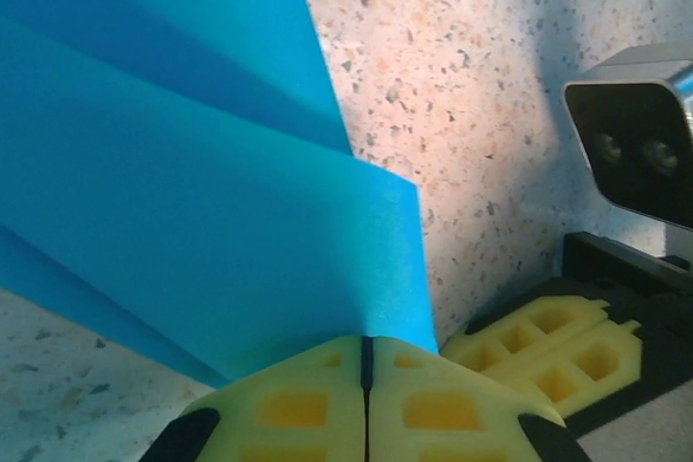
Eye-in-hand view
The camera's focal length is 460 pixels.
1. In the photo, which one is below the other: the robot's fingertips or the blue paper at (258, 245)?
the robot's fingertips
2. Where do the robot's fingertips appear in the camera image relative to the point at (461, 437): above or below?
above
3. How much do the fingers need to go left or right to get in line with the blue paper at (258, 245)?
2.0 centimeters to the left
